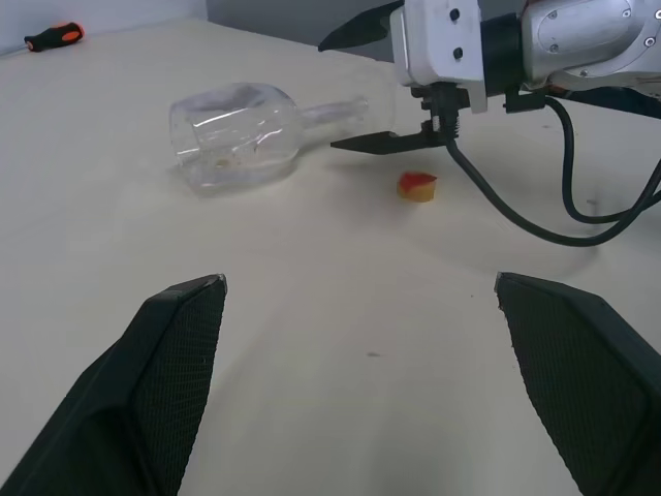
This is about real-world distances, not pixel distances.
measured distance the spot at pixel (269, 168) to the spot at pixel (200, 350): 274 millimetres
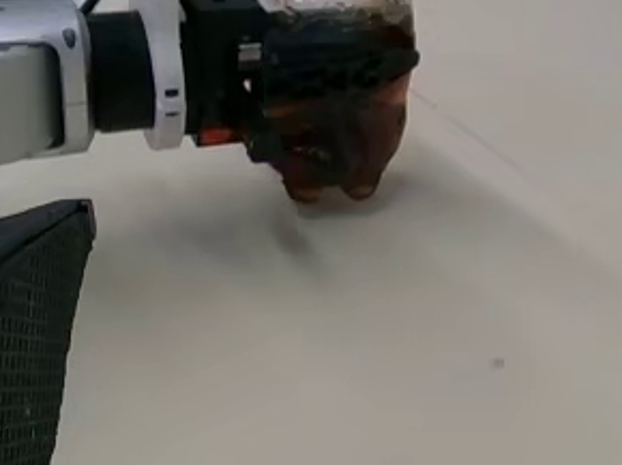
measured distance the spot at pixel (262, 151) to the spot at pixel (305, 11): 63 millimetres
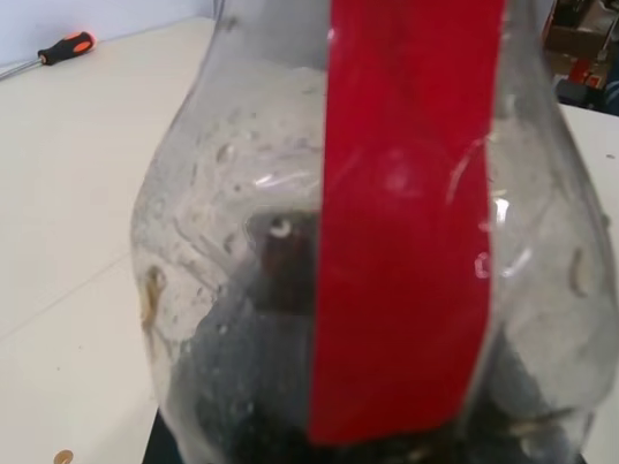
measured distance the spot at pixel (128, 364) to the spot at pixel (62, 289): 80 millimetres
